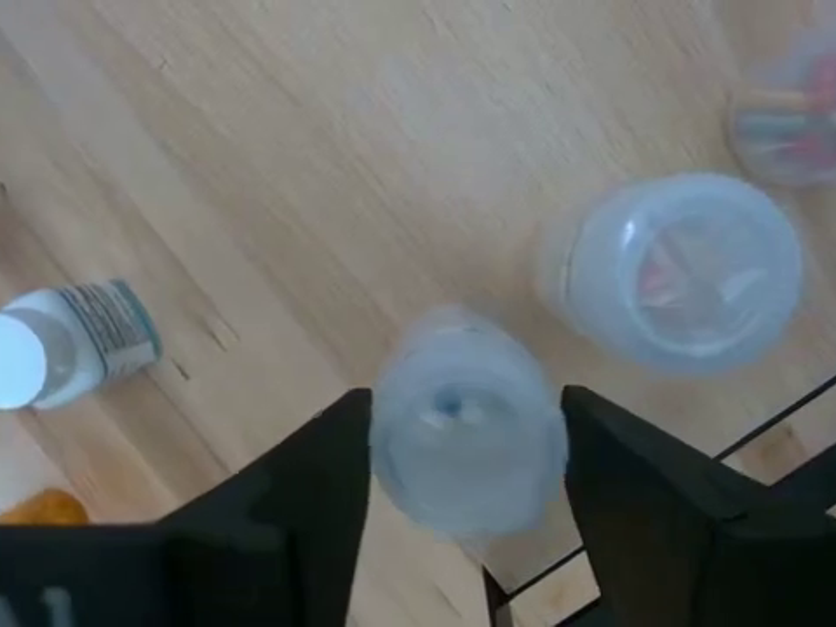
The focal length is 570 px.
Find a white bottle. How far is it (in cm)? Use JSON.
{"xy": [70, 338], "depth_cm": 23.5}
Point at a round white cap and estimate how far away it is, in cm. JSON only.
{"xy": [0, 363], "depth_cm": 22.1}
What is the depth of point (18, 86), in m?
0.289
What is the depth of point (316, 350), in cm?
30.2
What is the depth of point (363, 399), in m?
0.100
